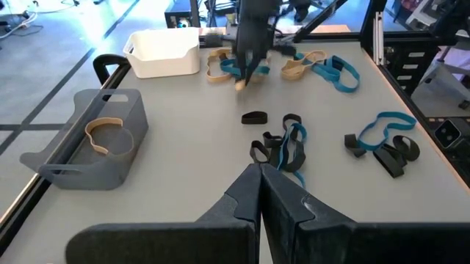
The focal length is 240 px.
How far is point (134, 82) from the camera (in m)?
0.642
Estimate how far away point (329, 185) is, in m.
0.393
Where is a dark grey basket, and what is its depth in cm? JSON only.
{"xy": [78, 169], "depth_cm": 35.5}
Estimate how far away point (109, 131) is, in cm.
50.6
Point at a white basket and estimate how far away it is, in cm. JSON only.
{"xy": [160, 50], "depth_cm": 73.8}
